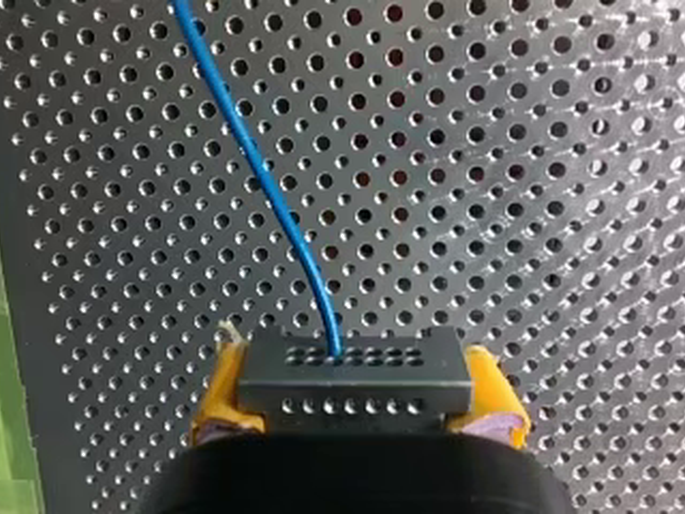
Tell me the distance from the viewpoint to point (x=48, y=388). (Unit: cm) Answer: 40.9
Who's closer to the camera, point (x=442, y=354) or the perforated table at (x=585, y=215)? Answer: point (x=442, y=354)
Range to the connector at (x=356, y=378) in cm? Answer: 11.2
